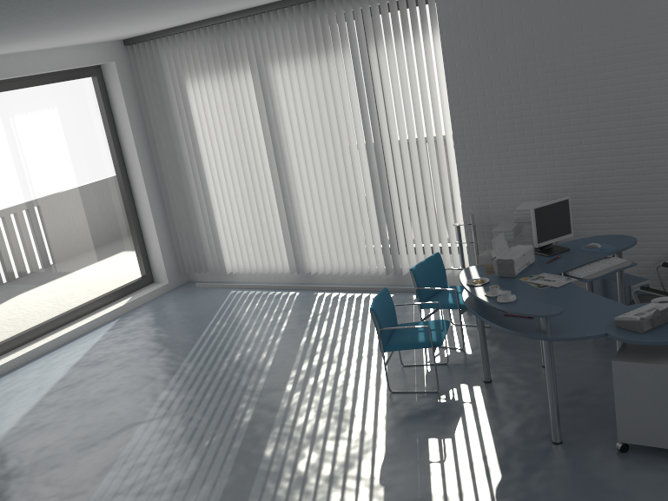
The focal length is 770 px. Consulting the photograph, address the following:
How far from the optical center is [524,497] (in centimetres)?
442

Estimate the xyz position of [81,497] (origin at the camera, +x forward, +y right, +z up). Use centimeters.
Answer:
(520, -175, -171)

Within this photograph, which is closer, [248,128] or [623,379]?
[623,379]

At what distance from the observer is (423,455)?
503 centimetres

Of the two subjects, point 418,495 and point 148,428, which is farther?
point 148,428

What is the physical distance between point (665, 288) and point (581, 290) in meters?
0.92

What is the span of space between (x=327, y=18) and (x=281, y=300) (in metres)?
3.10

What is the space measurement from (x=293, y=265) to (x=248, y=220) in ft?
2.52

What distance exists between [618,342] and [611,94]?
2.71m

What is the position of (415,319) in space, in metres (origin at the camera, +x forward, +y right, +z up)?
(7.50, 0.79, -0.67)

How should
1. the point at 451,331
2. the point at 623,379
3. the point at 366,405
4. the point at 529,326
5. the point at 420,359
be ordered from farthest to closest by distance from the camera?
the point at 451,331 → the point at 420,359 → the point at 366,405 → the point at 529,326 → the point at 623,379

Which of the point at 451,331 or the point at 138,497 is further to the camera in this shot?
the point at 451,331

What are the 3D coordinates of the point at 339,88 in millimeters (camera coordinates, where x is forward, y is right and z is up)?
(8255, 51, 1710)

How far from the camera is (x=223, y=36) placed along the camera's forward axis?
8670mm

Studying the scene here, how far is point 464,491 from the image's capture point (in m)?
4.55

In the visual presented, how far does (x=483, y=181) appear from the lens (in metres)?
7.55

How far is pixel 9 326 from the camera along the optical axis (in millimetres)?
8414

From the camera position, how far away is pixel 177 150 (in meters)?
9.58

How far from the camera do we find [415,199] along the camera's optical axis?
8653 mm

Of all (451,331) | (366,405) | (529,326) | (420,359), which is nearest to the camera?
(529,326)

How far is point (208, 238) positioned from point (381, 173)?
8.79 ft

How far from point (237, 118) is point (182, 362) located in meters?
3.10

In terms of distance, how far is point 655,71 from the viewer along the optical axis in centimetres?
649
